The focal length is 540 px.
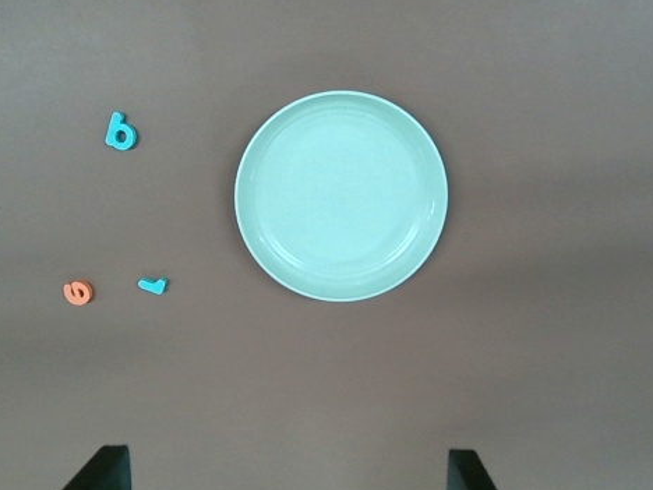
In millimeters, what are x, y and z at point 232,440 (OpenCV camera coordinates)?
(-107, 221, 603)

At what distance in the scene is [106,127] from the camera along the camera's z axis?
51.1cm

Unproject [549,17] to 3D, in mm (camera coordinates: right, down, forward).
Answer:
(199, -203, 486)

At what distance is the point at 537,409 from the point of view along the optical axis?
0.592m

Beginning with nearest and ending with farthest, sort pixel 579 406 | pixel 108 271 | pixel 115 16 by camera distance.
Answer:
pixel 115 16, pixel 108 271, pixel 579 406

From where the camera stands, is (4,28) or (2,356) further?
(2,356)

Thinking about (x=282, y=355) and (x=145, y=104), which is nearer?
(x=145, y=104)

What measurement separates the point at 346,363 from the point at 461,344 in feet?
0.406

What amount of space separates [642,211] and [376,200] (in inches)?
10.47

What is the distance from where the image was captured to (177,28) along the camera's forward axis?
488mm

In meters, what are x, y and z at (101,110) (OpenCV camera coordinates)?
(-0.210, -0.125, 0.507)

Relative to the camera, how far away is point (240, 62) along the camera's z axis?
0.496 metres

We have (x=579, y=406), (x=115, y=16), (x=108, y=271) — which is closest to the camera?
(x=115, y=16)

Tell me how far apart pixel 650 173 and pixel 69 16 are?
0.562 meters

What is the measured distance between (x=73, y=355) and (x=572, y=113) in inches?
22.14

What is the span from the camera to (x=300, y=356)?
57.5 centimetres

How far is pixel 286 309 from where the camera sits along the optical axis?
560 millimetres

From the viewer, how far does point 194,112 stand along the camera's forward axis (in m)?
0.507

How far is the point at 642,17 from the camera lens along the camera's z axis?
485mm

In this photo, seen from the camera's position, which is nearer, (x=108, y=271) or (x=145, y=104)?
(x=145, y=104)

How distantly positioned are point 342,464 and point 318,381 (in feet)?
0.362

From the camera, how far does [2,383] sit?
0.584 meters

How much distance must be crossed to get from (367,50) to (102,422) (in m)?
0.483
